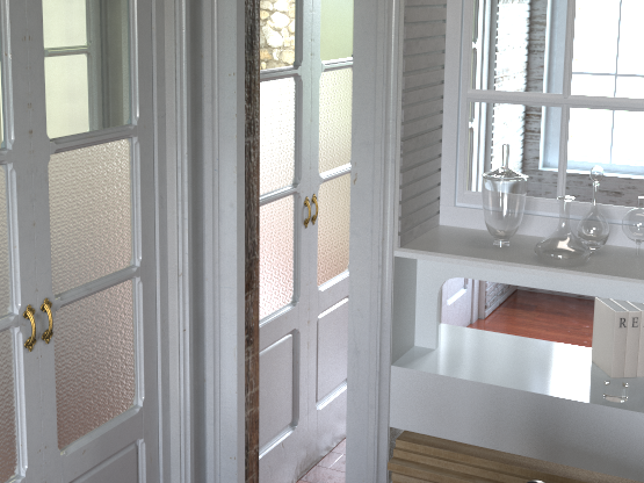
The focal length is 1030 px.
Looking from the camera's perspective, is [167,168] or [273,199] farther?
[273,199]

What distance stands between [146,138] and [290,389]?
144 cm

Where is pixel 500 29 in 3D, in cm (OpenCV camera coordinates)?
(52, -62, 300)

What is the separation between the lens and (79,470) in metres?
2.84

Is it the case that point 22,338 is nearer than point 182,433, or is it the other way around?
point 22,338

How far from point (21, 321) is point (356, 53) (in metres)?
1.14

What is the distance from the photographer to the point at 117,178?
2.85 m

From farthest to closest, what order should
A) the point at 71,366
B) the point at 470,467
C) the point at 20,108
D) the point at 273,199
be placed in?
1. the point at 273,199
2. the point at 470,467
3. the point at 71,366
4. the point at 20,108

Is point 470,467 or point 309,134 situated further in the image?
point 309,134

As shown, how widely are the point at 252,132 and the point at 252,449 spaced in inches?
42.4

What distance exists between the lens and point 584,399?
278 cm

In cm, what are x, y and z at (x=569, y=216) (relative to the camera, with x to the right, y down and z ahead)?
(66, -7, 277)

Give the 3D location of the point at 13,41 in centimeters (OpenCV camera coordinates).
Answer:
(-73, -47, 239)

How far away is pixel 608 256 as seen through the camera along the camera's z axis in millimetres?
2859

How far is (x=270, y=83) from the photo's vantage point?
359 cm

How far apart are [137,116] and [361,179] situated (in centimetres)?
66

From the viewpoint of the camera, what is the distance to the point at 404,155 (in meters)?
2.88

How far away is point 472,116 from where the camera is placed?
310 centimetres

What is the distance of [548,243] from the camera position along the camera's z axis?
9.09ft

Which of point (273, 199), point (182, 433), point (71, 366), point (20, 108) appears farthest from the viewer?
point (273, 199)

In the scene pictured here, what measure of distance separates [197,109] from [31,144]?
685 millimetres

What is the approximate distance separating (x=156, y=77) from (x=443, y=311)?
3022 millimetres

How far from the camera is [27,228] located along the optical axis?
2521 mm
